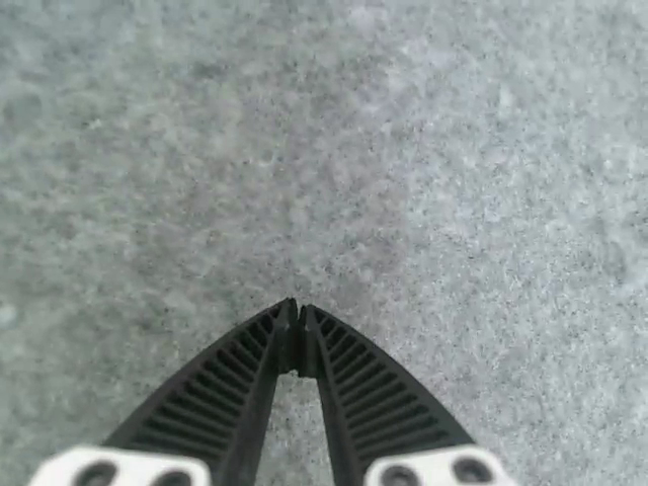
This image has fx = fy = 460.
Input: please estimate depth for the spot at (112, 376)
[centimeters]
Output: 12.5
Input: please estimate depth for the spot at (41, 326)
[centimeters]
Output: 12.1
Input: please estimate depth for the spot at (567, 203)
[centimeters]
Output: 17.2
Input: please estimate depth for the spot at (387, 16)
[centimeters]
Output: 15.7
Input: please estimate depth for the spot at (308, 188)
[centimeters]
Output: 14.5
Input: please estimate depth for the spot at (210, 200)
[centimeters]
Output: 13.6
